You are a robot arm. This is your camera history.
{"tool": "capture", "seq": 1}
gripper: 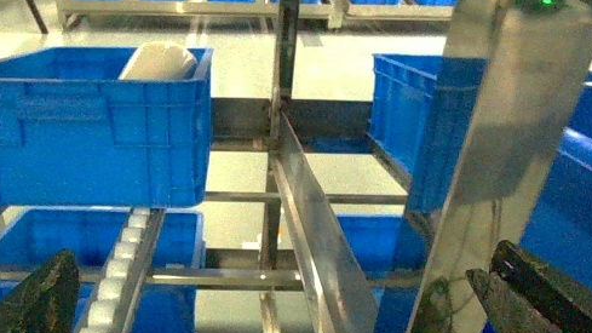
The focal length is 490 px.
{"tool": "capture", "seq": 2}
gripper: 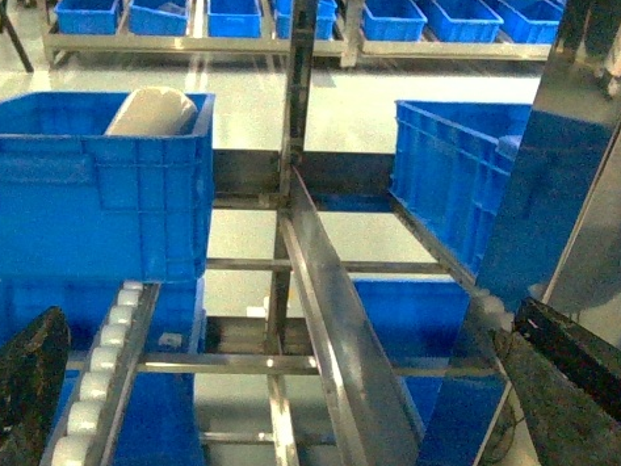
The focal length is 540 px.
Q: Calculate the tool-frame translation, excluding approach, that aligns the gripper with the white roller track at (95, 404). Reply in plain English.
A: Pointing the fingers straight at the white roller track at (95, 404) calls for a shift of 12.1 centimeters to the left and 26.4 centimeters down.
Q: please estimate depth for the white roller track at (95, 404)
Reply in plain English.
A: The depth at the white roller track at (95, 404) is 40.4 centimeters.
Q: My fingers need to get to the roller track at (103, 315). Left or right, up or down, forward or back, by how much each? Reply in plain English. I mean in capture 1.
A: The hand-frame displacement from the fingertips to the roller track at (103, 315) is 12.6 centimeters to the left, 26.2 centimeters down and 22.2 centimeters forward.
